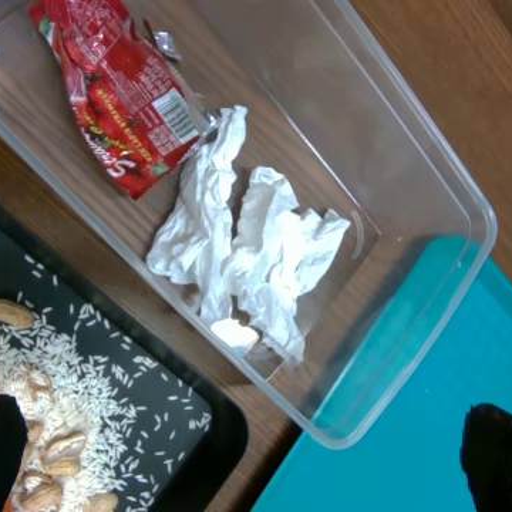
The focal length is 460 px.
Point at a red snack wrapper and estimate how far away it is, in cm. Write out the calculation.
Location: (124, 90)
Edge pixels: (73, 107), (160, 56)
Size in the image = √((160 − 73)² + (107 − 56)²) = 101 px
Actual size ≈ 6.2 cm
Depth = focal length × actual size / size in the image = 460 × 6.2 / 101 = 28.2 cm
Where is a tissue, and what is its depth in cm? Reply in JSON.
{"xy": [191, 249], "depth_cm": 29.7}
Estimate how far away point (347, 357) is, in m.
0.363
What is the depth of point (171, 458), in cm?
30.8
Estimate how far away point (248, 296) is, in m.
0.315
